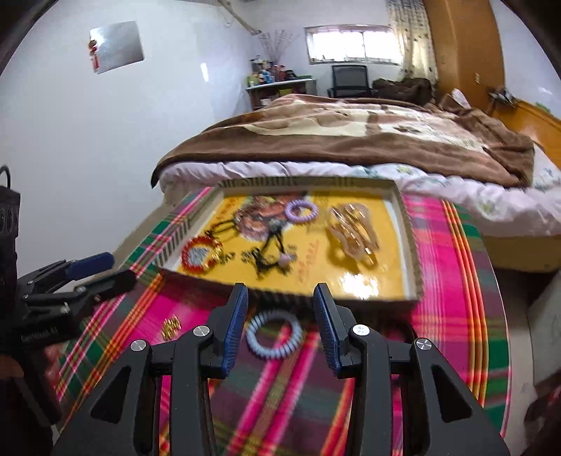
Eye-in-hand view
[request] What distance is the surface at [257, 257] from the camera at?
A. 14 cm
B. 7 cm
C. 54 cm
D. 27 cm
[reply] D
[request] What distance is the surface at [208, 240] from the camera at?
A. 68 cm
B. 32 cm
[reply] B
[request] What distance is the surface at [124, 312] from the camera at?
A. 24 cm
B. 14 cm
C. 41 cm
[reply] A
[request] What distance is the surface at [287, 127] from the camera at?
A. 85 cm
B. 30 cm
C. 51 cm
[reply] A
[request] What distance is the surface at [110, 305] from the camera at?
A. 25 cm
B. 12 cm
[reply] A
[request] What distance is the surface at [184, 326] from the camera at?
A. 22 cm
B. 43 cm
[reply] A
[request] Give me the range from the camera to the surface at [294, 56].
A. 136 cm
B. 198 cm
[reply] B
